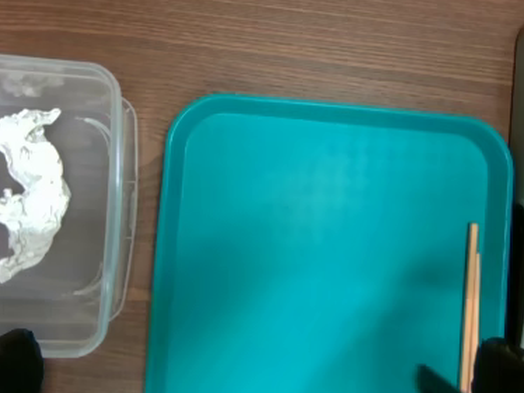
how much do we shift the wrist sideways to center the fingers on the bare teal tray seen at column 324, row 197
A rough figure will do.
right 6 centimeters
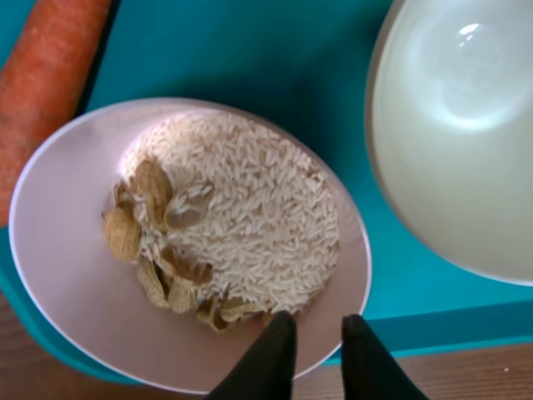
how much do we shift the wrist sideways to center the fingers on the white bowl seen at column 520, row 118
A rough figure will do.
right 7 centimeters
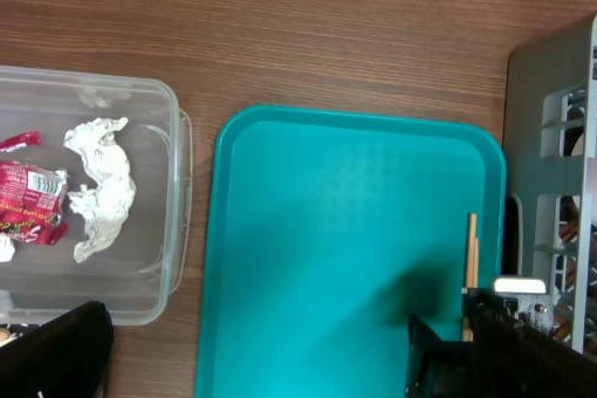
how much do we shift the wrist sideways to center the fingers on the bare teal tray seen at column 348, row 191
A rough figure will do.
right 6 centimeters
